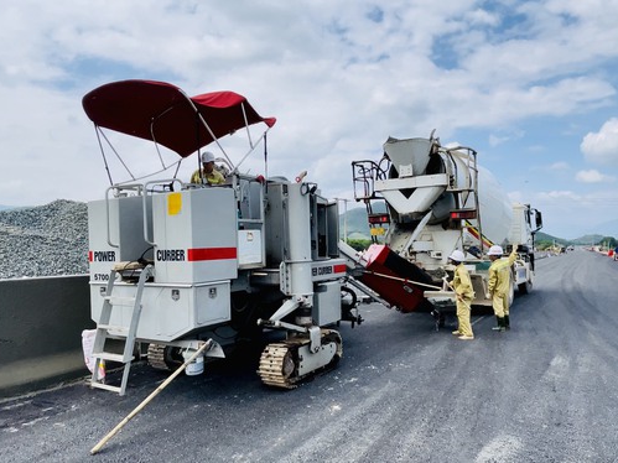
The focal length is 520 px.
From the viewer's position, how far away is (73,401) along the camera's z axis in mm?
5253

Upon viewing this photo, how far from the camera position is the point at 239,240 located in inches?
217

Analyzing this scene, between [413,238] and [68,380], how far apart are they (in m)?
7.20

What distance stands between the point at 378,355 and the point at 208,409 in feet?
9.87

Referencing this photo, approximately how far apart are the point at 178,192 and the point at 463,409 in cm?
350

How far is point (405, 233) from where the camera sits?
11.3 metres

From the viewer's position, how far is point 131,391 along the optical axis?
220 inches

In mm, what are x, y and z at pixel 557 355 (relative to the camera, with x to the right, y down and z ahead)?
(3487, 1746, 7358)

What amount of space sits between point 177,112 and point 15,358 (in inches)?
130

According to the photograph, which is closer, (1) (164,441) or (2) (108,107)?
(1) (164,441)

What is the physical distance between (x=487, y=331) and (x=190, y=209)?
21.5 feet

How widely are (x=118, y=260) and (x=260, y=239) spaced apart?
1.57 metres

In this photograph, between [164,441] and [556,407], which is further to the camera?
[556,407]

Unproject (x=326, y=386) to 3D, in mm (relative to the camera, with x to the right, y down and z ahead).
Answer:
(195, 1774, 5894)

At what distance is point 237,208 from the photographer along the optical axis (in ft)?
17.9

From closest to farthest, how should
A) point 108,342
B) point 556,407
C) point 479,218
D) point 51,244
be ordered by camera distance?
1. point 556,407
2. point 108,342
3. point 479,218
4. point 51,244

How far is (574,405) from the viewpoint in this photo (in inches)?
205

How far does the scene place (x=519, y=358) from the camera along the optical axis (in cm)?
722

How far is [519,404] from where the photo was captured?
5242 millimetres

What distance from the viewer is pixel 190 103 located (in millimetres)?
5392

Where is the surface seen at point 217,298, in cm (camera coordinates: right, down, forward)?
(-93, 68, 519)

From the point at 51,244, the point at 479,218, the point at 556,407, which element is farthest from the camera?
the point at 51,244

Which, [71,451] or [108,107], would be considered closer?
[71,451]
